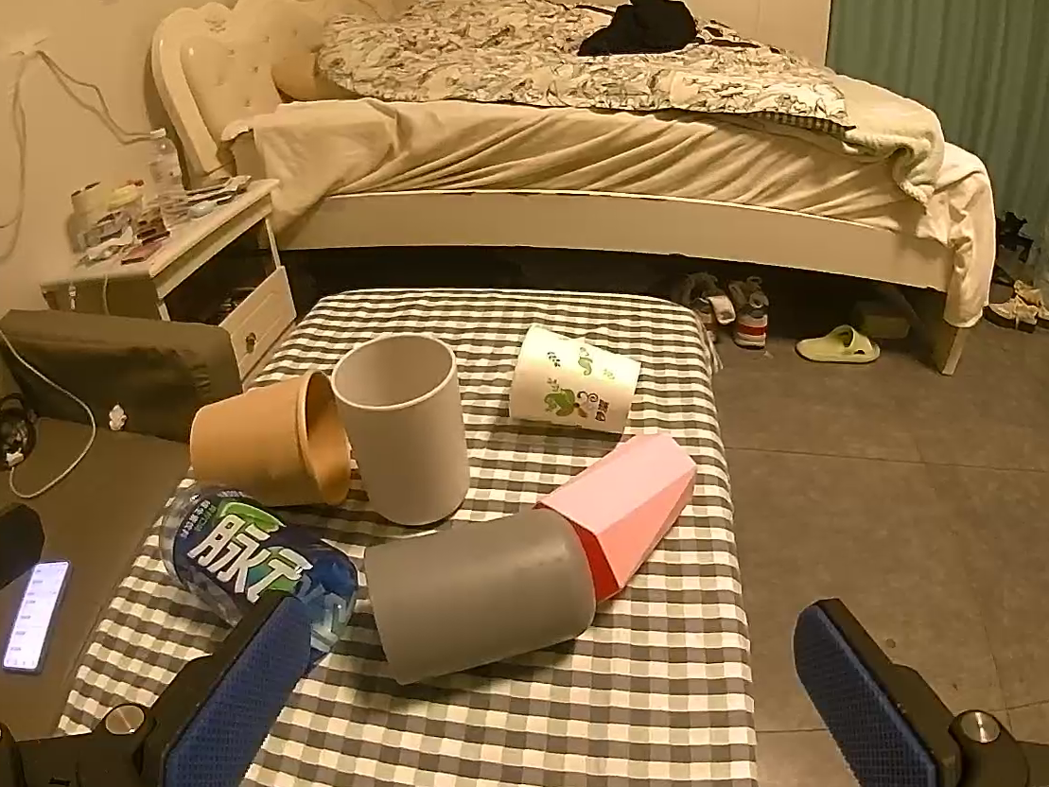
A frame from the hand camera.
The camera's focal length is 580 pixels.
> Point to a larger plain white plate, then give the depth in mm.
I don't see the larger plain white plate anywhere in the frame.
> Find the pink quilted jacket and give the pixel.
I can't answer that: there isn't a pink quilted jacket in the photo.
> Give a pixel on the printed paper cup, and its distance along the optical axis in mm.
(575, 381), 387 mm
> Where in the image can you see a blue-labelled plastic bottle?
(253, 561)
